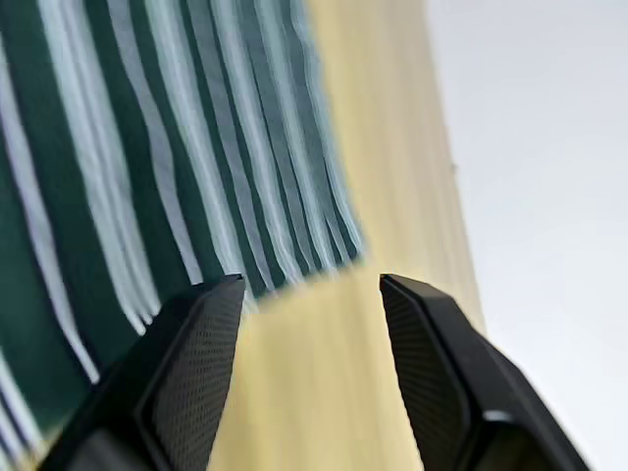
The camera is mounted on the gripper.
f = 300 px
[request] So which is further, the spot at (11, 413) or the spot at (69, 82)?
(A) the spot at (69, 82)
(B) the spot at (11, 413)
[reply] A
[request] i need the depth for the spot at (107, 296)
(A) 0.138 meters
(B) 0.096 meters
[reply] B
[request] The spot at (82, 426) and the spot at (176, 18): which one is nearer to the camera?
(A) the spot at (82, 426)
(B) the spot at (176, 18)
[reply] A
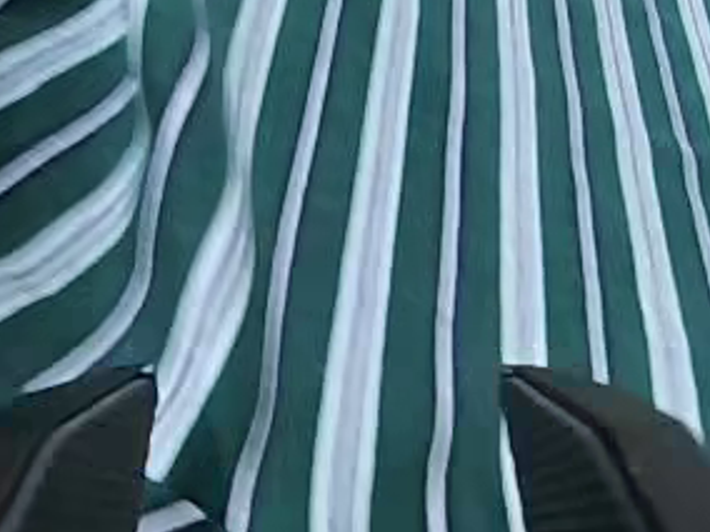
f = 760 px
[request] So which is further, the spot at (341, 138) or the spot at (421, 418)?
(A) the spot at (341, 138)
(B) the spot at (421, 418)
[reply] A
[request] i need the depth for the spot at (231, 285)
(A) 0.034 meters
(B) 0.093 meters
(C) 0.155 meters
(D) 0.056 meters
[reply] C
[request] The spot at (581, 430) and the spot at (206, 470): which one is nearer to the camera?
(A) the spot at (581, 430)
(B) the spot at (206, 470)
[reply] A
